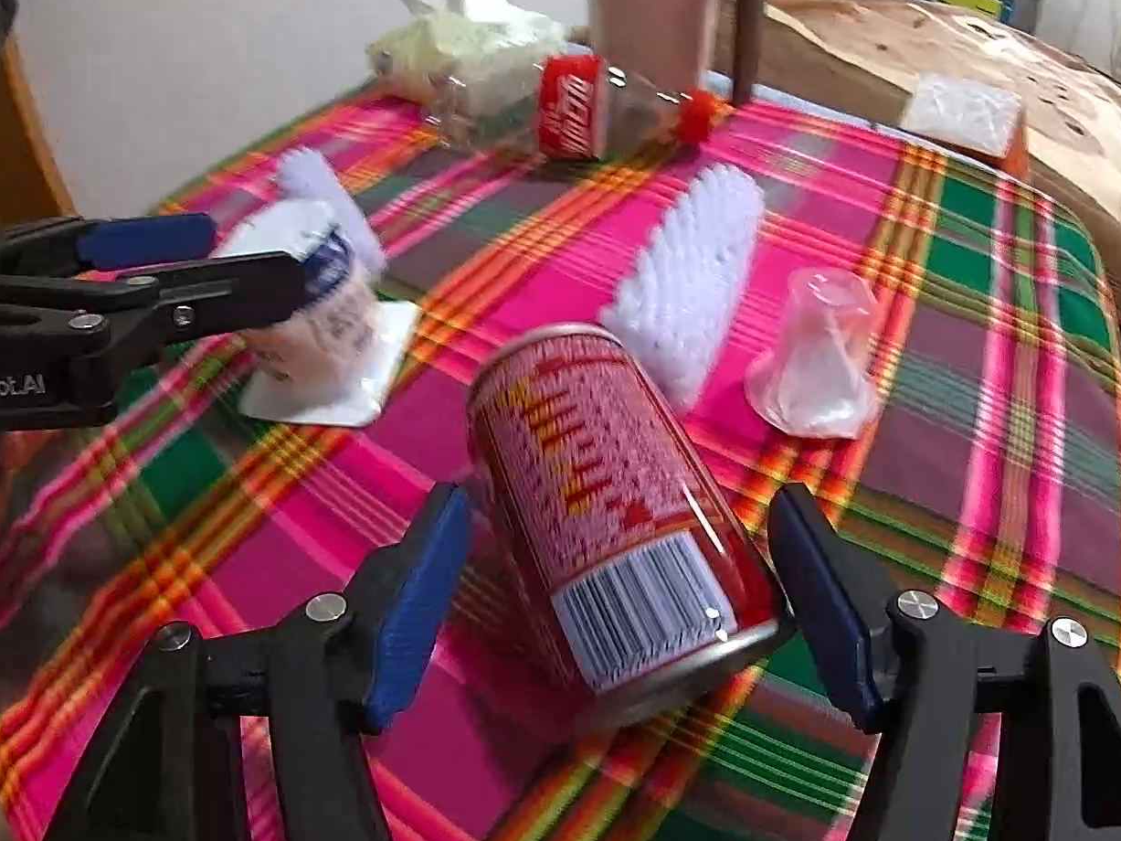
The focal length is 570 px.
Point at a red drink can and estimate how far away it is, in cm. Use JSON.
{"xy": [650, 595], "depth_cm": 9.0}
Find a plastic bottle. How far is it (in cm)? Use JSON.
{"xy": [568, 108], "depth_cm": 26.3}
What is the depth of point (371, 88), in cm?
41.6
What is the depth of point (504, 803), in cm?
9.6
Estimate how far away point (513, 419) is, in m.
0.12
